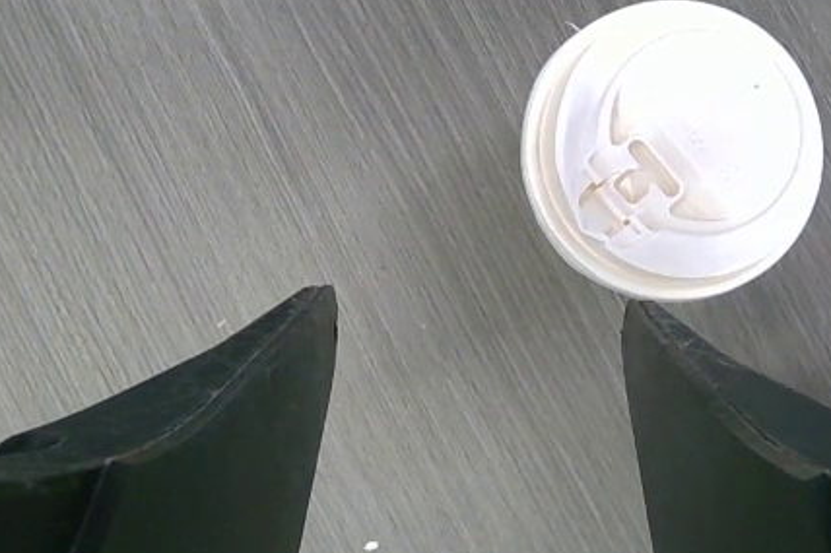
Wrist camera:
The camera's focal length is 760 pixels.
> Whether the cup at pixel (674, 142) is to the gripper's right. Answer yes or no.
Yes
> How far away does the cup at pixel (674, 142) sit from the point where this was shot? No need to be exact.
Around 22 cm
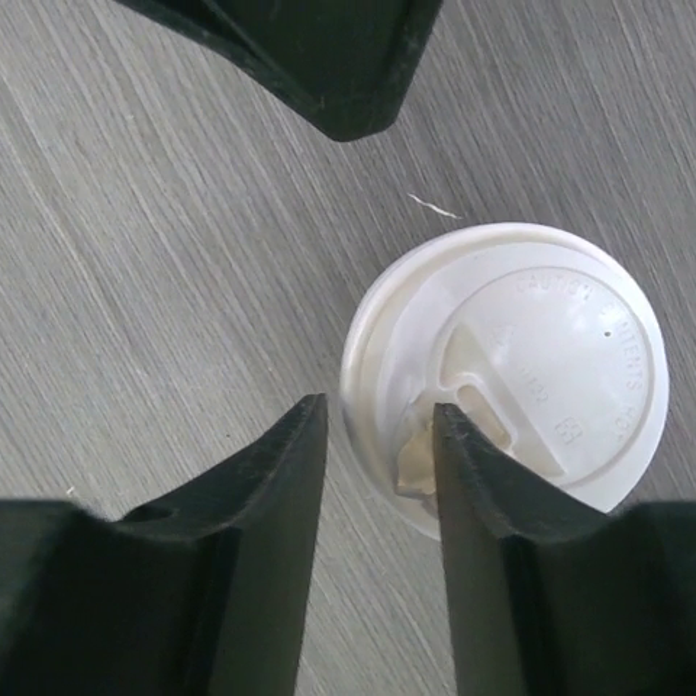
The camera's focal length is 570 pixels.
> Whether the lid at pixel (516, 325) is to the gripper's right. Answer yes or no.
Yes
> How far away does the lid at pixel (516, 325) sit from the point where this was shot? No need to be exact.
Around 14 cm
